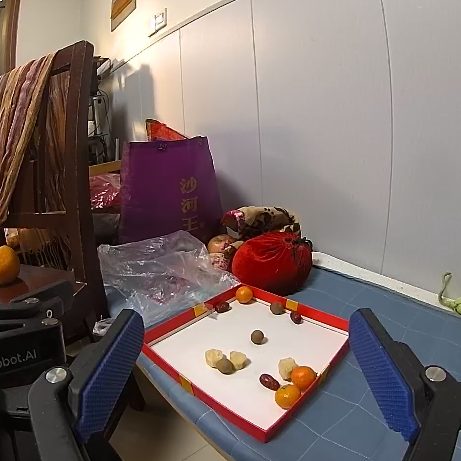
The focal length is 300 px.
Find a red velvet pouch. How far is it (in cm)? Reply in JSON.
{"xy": [275, 261], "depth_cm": 61.5}
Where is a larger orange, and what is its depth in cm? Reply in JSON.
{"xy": [4, 265], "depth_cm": 48.2}
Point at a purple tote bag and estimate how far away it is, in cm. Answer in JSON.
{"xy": [169, 190], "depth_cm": 68.6}
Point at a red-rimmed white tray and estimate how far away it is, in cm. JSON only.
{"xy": [177, 345], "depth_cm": 46.9}
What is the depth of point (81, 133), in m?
0.496
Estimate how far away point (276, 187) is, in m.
0.835
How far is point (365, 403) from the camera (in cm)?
33.9
